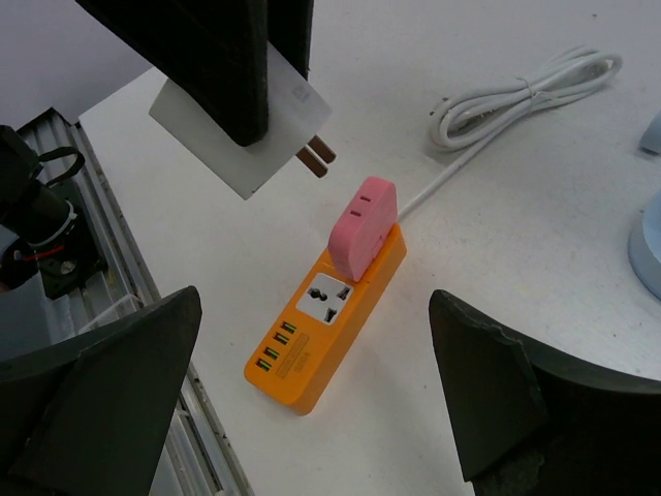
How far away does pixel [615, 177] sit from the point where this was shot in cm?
31.6 centimetres
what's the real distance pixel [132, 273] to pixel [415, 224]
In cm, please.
29.7 centimetres
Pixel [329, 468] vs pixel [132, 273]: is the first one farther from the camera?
no
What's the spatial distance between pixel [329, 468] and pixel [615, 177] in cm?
30.7 centimetres
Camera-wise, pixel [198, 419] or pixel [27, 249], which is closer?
pixel [198, 419]
